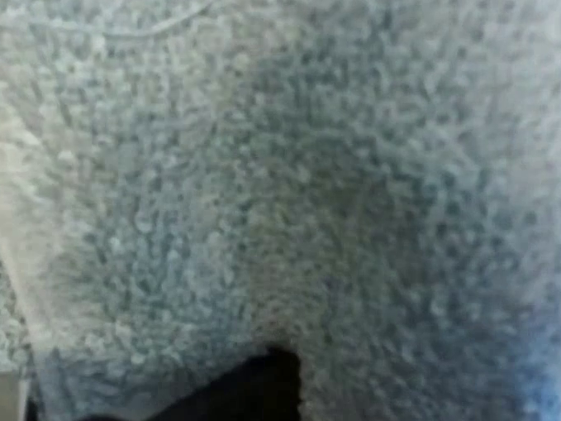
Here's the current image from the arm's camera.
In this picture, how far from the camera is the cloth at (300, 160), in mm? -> About 121 mm.
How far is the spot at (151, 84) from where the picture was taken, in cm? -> The depth is 11.5 cm.
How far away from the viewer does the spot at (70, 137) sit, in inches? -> 4.6 in, roughly.
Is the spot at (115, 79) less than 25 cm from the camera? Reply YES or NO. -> YES
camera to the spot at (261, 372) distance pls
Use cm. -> I'd estimate 12.2 cm.
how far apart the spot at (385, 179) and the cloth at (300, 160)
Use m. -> About 0.017 m, straight-line.
